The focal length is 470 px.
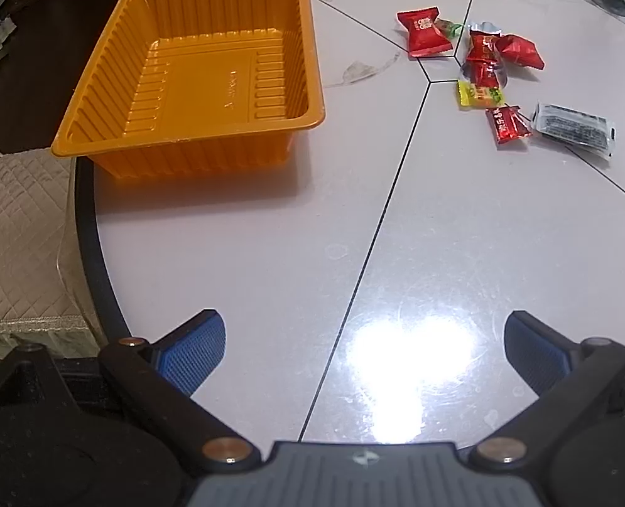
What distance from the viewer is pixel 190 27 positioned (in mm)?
495

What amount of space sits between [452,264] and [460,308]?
0.121ft

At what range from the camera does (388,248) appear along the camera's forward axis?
1.145 ft

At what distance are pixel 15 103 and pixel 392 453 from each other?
2.10m

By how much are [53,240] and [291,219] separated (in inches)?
23.31

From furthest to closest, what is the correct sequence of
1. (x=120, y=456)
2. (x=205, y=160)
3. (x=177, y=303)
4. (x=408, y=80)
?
(x=408, y=80) > (x=205, y=160) > (x=177, y=303) > (x=120, y=456)

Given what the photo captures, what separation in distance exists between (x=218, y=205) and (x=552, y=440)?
1.119 feet

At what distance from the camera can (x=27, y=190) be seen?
0.82 meters

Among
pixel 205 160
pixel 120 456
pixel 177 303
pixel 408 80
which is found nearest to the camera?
pixel 120 456

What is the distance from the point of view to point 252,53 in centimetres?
47.9

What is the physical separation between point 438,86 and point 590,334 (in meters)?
0.29

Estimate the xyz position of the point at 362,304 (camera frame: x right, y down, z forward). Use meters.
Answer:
(0.035, 0.036, 0.326)

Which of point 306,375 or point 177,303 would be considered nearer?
point 306,375

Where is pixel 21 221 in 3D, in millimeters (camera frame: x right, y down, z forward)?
(-564, -44, 774)

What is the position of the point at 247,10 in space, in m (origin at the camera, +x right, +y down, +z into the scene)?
(-0.082, -0.277, 0.486)

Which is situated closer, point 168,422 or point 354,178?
point 168,422

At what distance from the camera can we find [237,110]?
428mm

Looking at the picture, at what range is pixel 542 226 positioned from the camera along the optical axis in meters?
0.35

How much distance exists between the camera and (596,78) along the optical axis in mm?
464

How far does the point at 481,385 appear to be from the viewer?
0.29 meters

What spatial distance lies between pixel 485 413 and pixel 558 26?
1.773 ft

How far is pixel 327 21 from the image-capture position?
1.703 ft

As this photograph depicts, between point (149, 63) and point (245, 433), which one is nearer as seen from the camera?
point (245, 433)
